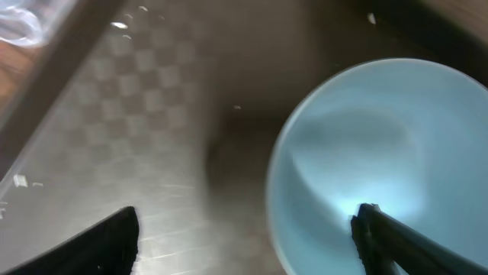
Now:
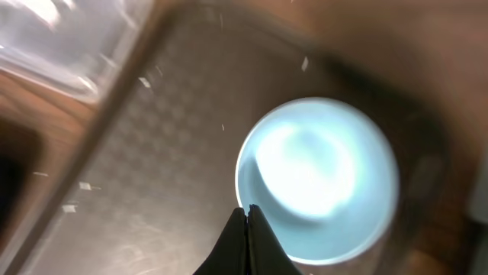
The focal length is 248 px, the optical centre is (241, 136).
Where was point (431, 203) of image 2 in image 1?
out of view
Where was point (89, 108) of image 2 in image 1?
[28, 58]
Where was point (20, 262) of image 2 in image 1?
out of view
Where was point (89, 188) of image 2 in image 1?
[25, 184]
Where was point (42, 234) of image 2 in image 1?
out of view
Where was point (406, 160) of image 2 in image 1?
out of view
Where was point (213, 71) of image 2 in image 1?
[227, 13]
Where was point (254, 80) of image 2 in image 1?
[291, 34]
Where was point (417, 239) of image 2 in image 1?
out of view
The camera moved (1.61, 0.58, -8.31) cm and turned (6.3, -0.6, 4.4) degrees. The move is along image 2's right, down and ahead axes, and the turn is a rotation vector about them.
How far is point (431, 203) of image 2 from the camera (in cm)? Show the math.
Same point in image 1: out of view, so can't triangulate
Estimated depth ≈ 23.4 cm
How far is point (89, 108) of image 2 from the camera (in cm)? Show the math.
Same point in image 1: (28, 58)
Lens distortion: small
Corrected for the turn = (28, 58) rotated by (-6.3, 0.6, -4.4) degrees = (33, 103)
Parallax in x = 33 - 89 = -56 px
Pixels from centre = 33 - 241 = -208 px
Depth = (focal length × move right - pixels from centre × move ahead) / parallax = (248 × 1.61 - (-208) × (-8.31)) / (-56) = (399.28 - 1728.48) / (-56) = -1329.2 / (-56) = 23.7 cm
